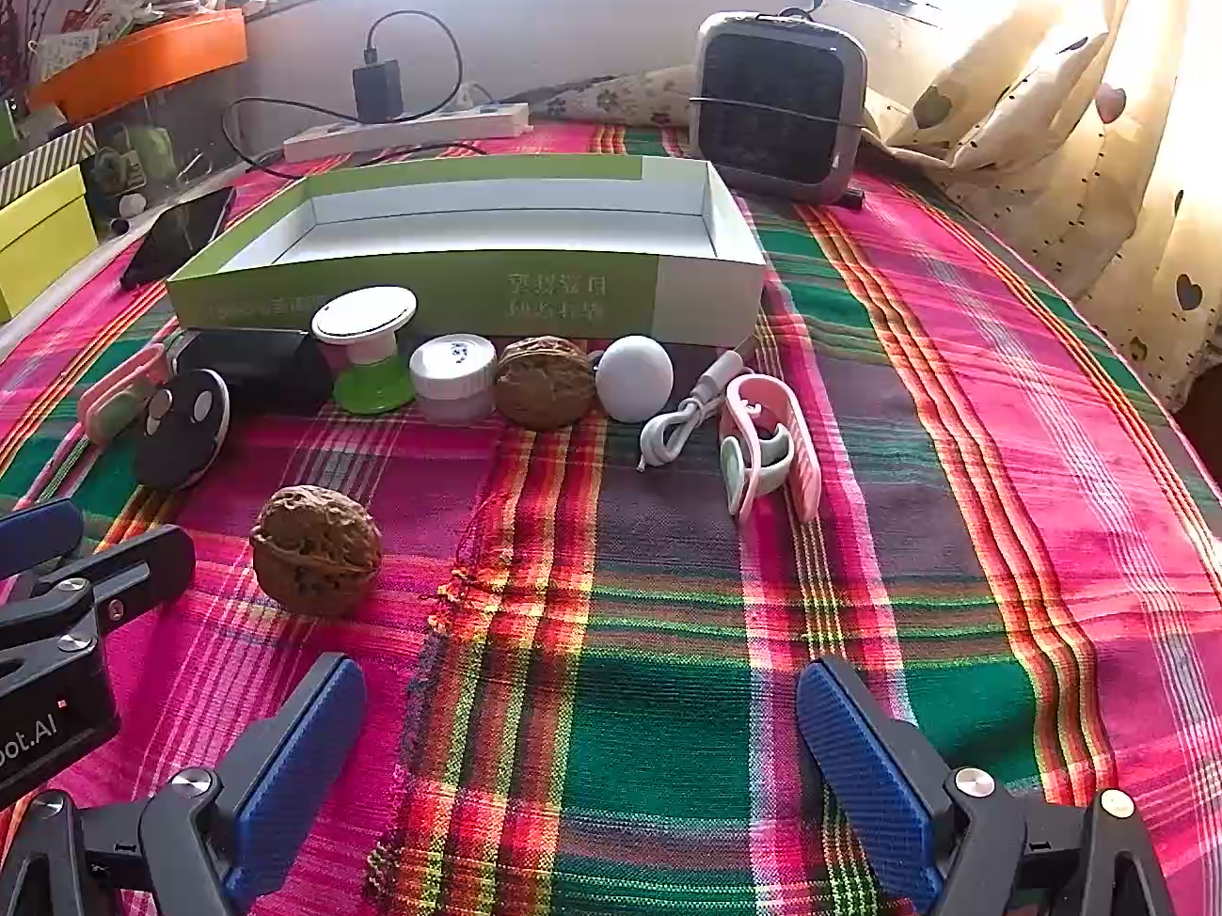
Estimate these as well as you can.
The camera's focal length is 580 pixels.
If an object sitting exactly at the photo's centre swapped places with the black oval remote, which way would the black oval remote move, left or right?
A. right
B. left
Answer:
A
Would a block dropped immediately to the image-left of the black oval remote crowd the space between the black oval remote and the white jar?
A. yes
B. no
Answer:
B
